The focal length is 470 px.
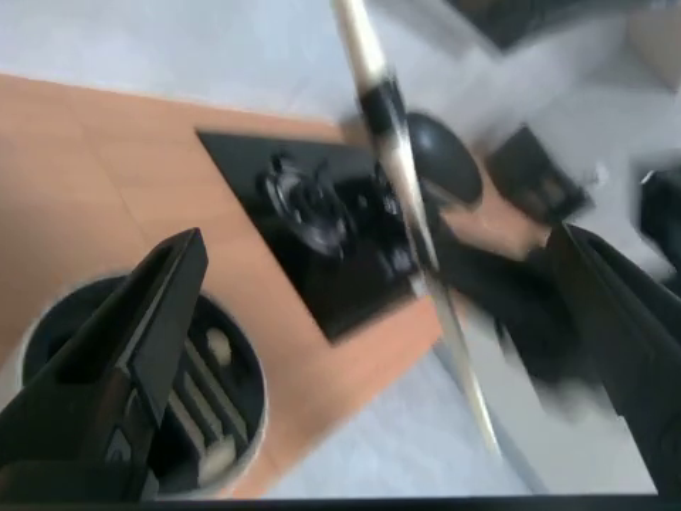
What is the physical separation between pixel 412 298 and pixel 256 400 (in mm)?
536

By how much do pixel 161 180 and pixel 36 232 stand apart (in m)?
0.162

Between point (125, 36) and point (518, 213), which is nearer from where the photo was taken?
point (125, 36)

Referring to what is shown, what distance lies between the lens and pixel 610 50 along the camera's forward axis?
1714 mm

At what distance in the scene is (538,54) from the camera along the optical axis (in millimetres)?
1351

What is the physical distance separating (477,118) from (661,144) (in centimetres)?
77.7

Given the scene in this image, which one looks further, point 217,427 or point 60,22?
point 60,22

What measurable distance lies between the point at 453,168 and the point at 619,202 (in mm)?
1090

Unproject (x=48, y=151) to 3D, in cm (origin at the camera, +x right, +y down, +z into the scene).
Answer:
(-31.7, -11.3, 50.5)

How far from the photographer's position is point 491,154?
174.6 centimetres

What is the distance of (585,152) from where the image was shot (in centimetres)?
184.3

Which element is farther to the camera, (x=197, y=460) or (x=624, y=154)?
(x=624, y=154)

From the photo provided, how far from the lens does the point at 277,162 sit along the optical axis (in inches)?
29.51

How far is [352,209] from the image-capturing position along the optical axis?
2.706 ft

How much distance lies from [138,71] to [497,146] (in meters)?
1.433

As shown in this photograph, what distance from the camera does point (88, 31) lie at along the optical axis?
53.8 centimetres

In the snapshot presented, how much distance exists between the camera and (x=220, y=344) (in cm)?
30.8

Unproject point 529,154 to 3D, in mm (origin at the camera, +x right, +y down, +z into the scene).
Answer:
(681, -364, 1655)

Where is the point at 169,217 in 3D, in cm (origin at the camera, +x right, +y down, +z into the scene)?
(-20.5, -4.5, 56.0)

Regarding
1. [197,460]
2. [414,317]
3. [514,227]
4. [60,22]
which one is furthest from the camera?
[514,227]

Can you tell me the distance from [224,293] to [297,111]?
0.459 m

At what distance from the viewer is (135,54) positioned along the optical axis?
0.590 metres

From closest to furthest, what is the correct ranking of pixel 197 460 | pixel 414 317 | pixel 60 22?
pixel 197 460, pixel 60 22, pixel 414 317
